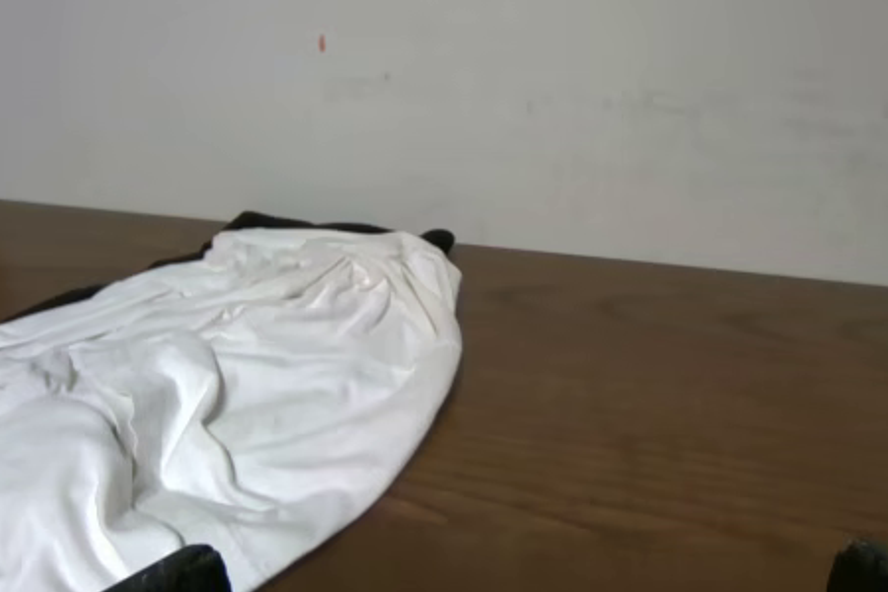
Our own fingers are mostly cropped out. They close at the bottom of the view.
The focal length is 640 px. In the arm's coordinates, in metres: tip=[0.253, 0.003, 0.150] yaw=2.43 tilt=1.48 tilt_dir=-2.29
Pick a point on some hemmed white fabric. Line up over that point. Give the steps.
Hemmed white fabric: pixel (200, 407)
Spot straight below the gripper: below the image
Error right in the image ≈ -0.158 m
Error up in the image ≈ 0.205 m
Image right, in the arm's axes = (cos(yaw), sin(yaw)) = (cos(2.43), sin(2.43)) = (-0.757, 0.653)
Image up, in the arm's axes = (-sin(yaw), cos(yaw)) = (-0.653, -0.757)
Move = error right × image right + error up × image up = -0.158 × (-0.757, 0.653) + 0.205 × (-0.653, -0.757) = (-0.014, -0.258) m
Target = tip + move = (0.253, 0.003) + (-0.014, -0.258) = (0.239, -0.255) m
Distance to move = √((-0.014)² + (-0.258)²) = 0.258 m
Lined up already (within 0.02 m)? 0.258 ≥ 0.02, so no
